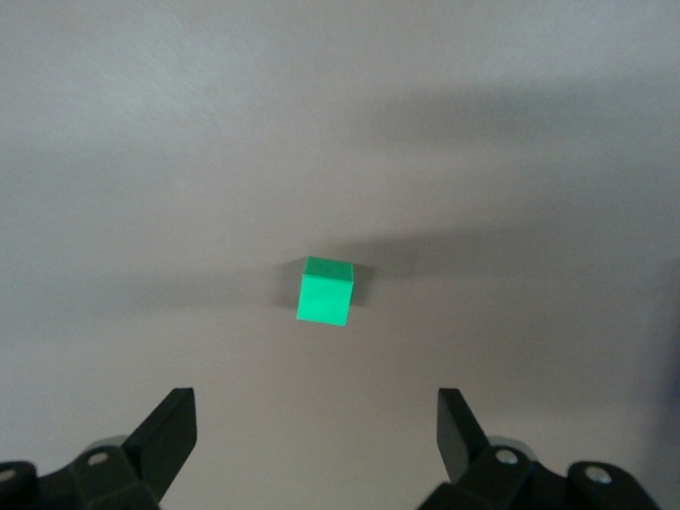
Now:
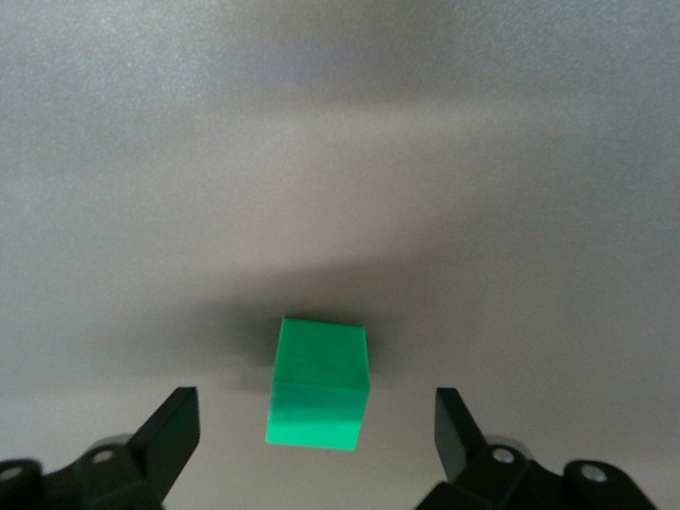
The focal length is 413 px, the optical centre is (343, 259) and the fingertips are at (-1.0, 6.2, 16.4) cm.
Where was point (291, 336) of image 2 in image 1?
[312, 262]
